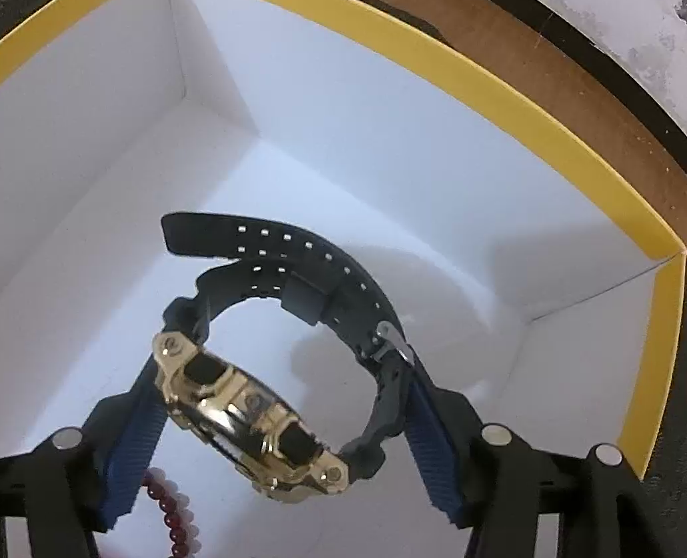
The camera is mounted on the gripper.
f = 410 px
Pick the farther one: the point at (479, 247) or the black strap at (355, 298). Reply in plain English.
the point at (479, 247)

Pick the farther one: the point at (282, 535) or the point at (237, 193). Reply in plain English.
the point at (237, 193)

Pick the farther one: the point at (65, 78) or the point at (117, 222). Reply in plain English.
the point at (117, 222)

Pick the farther one: the point at (229, 401) or the point at (538, 115). Reply in plain English.
the point at (538, 115)

Estimate the distance that separates the black strap at (355, 298) and the point at (117, 222). Give it in centimetres. Reply in plain English.
The distance is about 13.4 centimetres.

Report the point-to-point distance between the point at (65, 78) and the point at (538, 115). Give it in centimetres. Reply in plain English.
Just about 17.5 centimetres.

